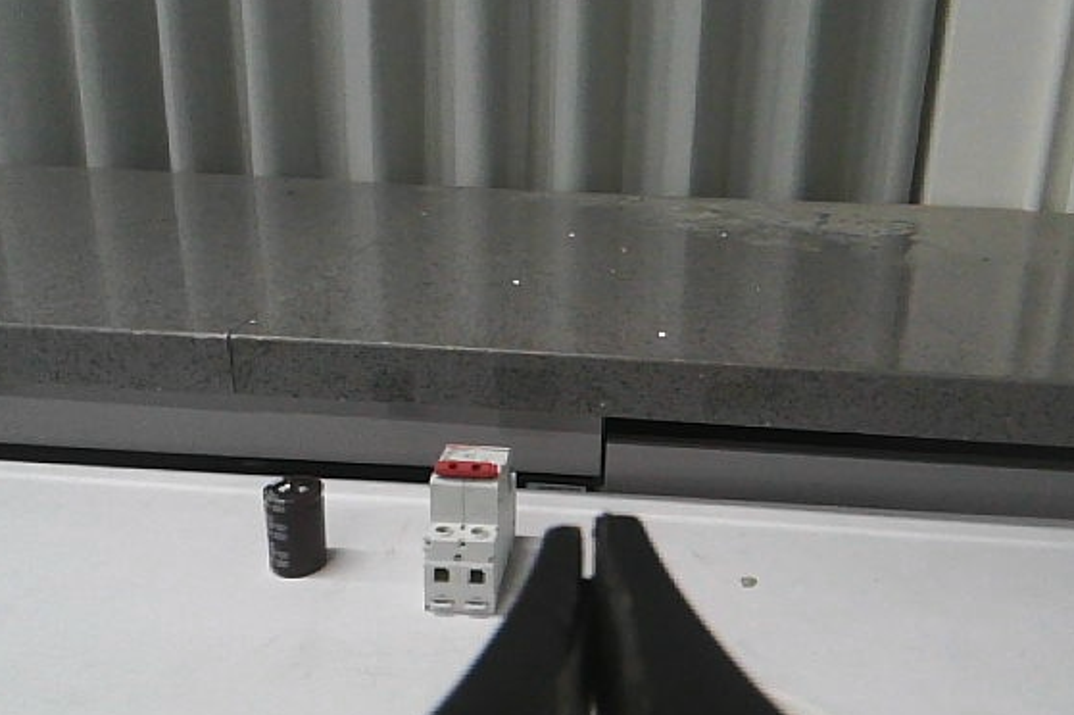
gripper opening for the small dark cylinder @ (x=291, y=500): 3 cm.
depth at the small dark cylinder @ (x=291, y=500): 49 cm.
